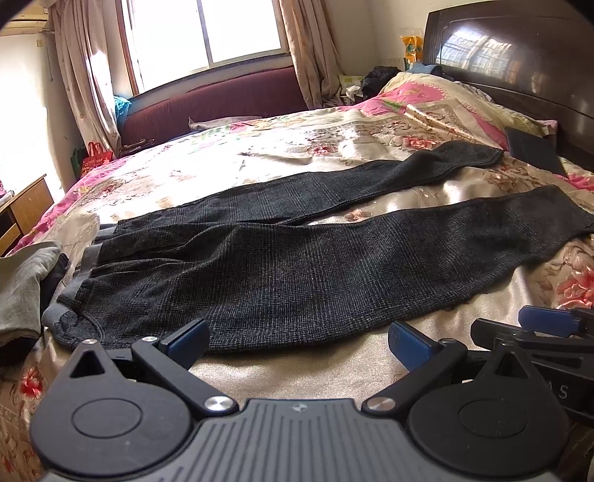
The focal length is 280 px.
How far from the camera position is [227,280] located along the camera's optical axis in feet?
0.964

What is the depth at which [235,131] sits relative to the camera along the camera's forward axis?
3.437ft

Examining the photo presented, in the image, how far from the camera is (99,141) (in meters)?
1.716

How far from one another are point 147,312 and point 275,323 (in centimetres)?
13.5

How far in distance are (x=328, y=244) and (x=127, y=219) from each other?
0.400 m

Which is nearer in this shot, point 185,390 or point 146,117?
point 185,390

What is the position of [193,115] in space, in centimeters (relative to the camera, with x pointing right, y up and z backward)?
(-85.0, 115.2, -188.1)

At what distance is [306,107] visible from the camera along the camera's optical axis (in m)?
1.967

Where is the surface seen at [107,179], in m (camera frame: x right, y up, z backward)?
(-0.727, 0.303, -0.831)

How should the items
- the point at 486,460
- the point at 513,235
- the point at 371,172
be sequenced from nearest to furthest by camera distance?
the point at 486,460 < the point at 513,235 < the point at 371,172

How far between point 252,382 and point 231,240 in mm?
173

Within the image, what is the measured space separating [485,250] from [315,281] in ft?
0.680

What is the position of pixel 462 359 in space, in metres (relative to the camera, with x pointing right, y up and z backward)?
(0.056, -0.035, -0.080)

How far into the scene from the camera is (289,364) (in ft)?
0.685

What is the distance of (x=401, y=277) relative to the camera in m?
0.264

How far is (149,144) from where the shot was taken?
5.873ft

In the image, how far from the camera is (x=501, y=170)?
17.26 inches

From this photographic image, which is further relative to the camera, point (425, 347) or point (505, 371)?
point (425, 347)

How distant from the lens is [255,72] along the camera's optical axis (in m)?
1.871

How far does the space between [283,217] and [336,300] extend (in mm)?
172

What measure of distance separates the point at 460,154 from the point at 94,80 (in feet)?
8.585

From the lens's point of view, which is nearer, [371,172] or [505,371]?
[505,371]

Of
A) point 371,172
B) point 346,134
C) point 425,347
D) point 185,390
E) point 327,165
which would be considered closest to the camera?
point 185,390
